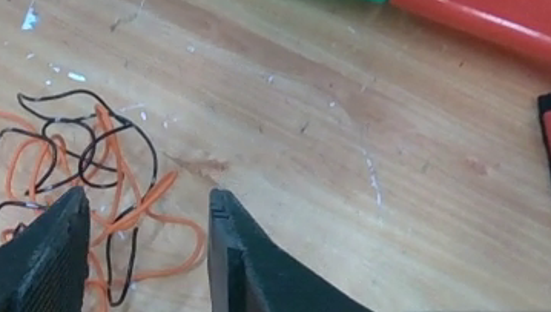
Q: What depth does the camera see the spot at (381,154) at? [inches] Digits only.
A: 11.3
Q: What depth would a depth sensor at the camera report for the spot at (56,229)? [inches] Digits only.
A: 4.4
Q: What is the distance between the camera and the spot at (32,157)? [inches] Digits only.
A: 10.9
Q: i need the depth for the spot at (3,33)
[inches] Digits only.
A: 11.9
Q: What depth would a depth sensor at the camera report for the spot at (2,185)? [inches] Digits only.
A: 10.6
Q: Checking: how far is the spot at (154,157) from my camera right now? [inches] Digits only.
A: 10.9
